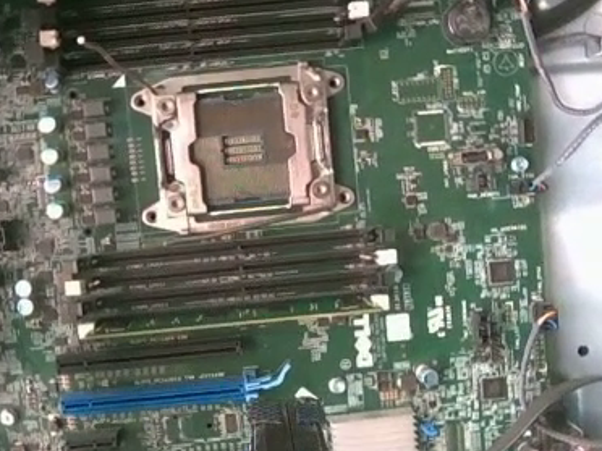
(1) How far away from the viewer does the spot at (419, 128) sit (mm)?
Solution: around 322 millimeters
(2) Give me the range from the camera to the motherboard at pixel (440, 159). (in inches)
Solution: around 12.7 inches
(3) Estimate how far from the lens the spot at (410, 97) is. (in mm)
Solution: around 321 millimeters
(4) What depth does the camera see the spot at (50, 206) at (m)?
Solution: around 0.298 meters
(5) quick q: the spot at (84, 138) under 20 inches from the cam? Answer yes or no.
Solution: yes
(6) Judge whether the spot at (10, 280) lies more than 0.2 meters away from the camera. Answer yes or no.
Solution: yes
